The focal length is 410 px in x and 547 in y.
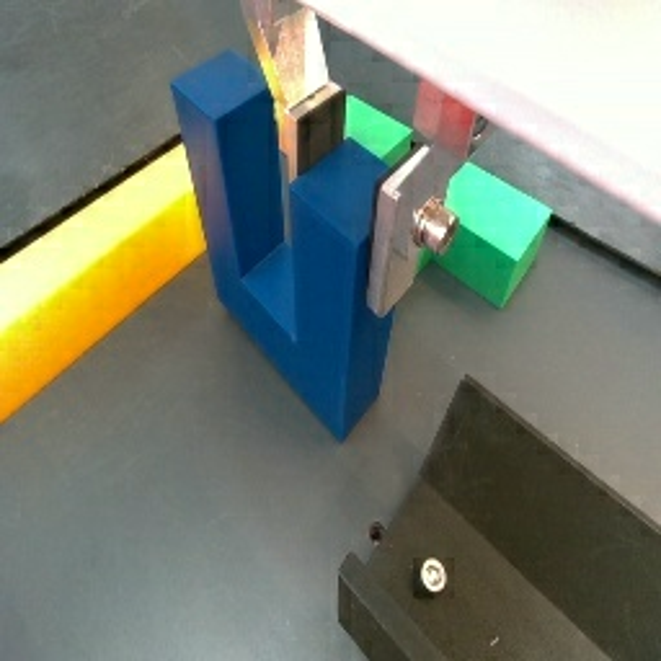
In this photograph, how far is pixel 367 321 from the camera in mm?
164

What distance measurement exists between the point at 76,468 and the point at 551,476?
21.2cm

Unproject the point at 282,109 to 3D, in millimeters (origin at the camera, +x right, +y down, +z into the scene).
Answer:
(-13, -56, 135)

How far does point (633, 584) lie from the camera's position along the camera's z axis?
0.142 metres

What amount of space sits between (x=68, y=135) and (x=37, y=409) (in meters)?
0.159

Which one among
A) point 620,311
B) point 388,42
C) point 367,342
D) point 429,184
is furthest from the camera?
point 620,311

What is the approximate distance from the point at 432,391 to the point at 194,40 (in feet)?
0.978

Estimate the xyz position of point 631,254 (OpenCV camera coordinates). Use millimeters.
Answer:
(190, -37, 246)

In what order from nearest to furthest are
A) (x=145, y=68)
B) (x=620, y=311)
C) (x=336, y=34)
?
(x=620, y=311)
(x=145, y=68)
(x=336, y=34)

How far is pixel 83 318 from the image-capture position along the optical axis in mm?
221

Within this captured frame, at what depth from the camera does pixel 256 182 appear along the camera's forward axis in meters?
0.193

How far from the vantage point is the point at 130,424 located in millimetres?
206

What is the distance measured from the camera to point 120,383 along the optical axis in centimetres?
21.8

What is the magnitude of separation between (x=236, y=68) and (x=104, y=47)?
19.0cm

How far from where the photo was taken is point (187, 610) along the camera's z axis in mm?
163

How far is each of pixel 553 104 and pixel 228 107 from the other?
134 millimetres

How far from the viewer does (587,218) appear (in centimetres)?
25.8

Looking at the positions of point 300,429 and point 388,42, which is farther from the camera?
point 300,429

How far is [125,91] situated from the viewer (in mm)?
309

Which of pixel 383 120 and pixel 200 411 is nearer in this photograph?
pixel 200 411

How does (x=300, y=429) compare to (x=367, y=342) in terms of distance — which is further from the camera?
(x=300, y=429)

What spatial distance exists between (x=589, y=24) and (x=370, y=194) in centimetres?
8.4

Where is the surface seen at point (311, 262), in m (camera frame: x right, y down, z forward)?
(-0.004, -0.020, 0.153)
